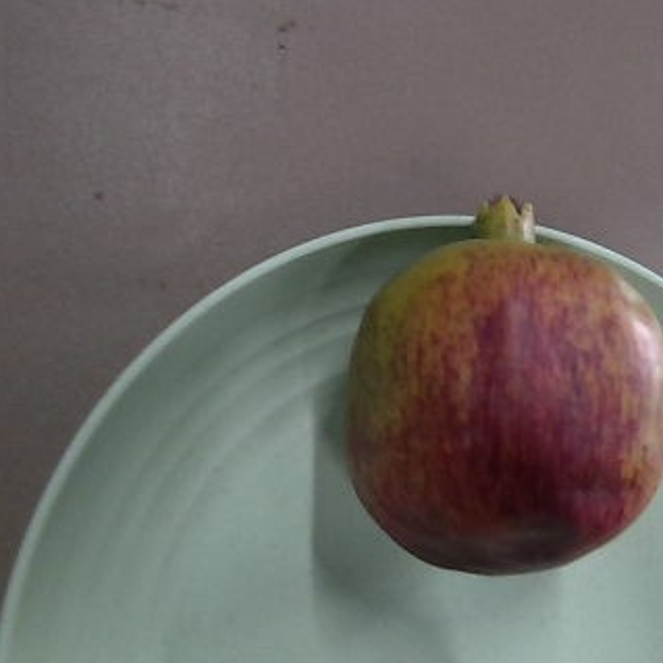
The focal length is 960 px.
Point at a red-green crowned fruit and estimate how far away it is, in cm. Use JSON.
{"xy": [512, 373], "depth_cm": 19.4}
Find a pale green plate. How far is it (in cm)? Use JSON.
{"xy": [208, 595], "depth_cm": 22.8}
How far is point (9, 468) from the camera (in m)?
0.227
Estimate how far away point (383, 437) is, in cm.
20.9
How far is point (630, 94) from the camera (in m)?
0.316
